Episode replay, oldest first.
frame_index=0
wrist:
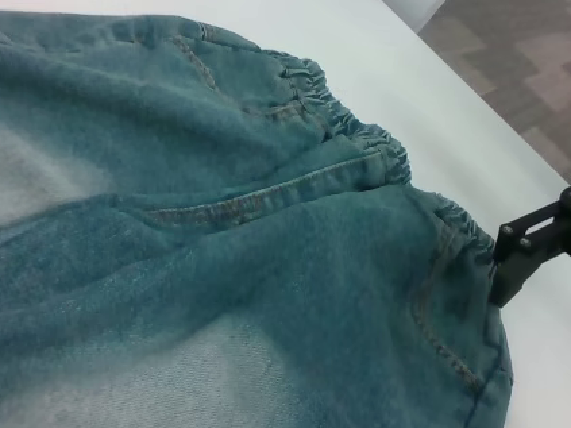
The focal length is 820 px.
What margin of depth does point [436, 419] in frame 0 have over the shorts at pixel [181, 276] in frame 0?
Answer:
6.6 centimeters
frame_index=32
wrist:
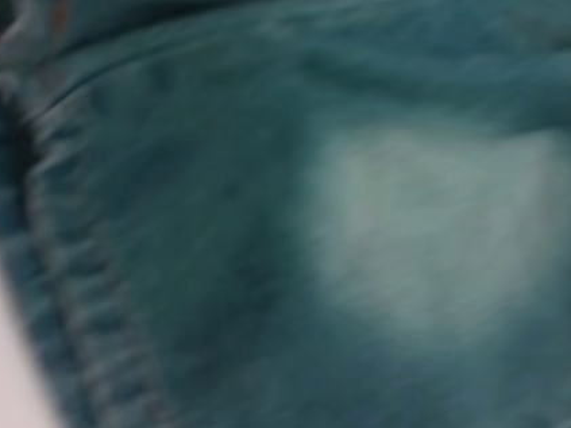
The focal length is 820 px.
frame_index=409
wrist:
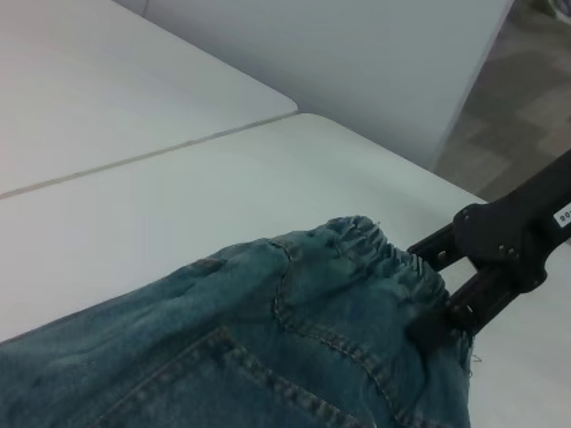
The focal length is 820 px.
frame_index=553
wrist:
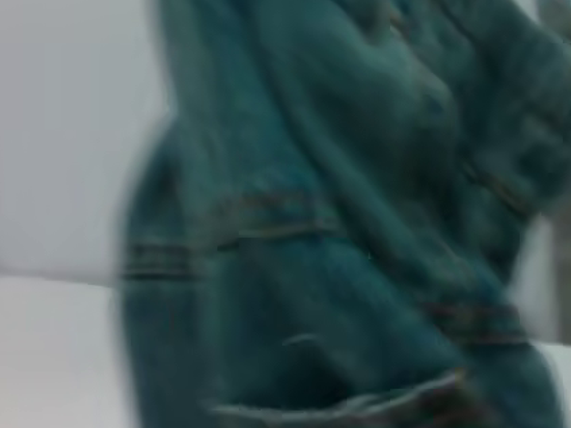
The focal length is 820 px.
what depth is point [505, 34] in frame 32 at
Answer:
36.8 centimeters
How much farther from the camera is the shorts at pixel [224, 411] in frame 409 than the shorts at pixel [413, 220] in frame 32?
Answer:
4.9 centimeters
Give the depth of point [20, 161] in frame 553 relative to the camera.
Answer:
97.6 centimeters
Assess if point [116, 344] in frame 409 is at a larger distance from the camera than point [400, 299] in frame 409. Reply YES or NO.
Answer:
NO
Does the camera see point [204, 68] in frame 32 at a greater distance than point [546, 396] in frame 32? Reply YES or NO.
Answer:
NO
